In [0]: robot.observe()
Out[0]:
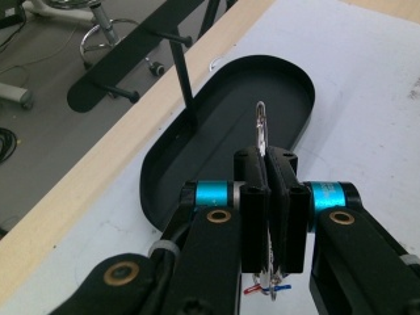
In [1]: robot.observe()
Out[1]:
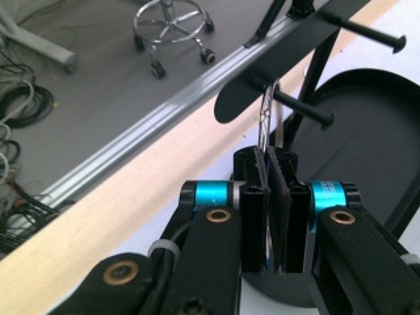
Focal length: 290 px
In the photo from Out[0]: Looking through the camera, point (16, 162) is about 128.4 centimeters away.
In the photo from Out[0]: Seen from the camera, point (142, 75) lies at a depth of 143.1 centimeters.
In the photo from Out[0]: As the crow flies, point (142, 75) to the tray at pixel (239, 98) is 111.5 centimeters.
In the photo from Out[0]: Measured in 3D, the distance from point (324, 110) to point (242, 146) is 13.2 centimeters.
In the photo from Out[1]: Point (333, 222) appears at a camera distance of 6.8 centimeters.
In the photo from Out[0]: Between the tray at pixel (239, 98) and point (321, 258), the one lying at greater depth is the tray at pixel (239, 98).
